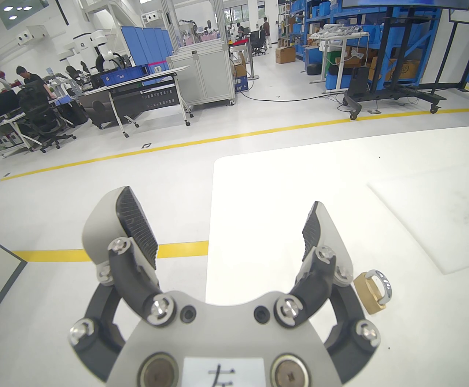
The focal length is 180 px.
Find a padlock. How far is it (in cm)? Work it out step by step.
Pixel: (373, 292)
Edge pixels: (365, 272), (383, 309)
Size in pixels = √((383 - 365)² + (309 - 272)²) = 41 px
True size ≈ 4.5 cm
Depth = focal length · true size / size in pixels = 180 · 4.5 / 41 = 19.8 cm
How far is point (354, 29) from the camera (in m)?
1.887
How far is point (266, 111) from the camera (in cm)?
229.4
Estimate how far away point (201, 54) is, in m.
2.285
